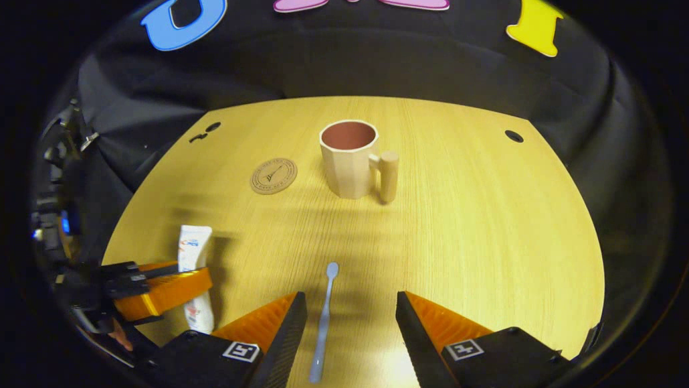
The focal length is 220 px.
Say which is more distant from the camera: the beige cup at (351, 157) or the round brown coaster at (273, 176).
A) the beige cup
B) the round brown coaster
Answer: B) the round brown coaster
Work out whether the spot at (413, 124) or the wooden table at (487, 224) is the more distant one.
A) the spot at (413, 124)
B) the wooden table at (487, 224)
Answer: A) the spot at (413, 124)
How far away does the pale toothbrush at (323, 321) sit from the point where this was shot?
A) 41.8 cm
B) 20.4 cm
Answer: B) 20.4 cm
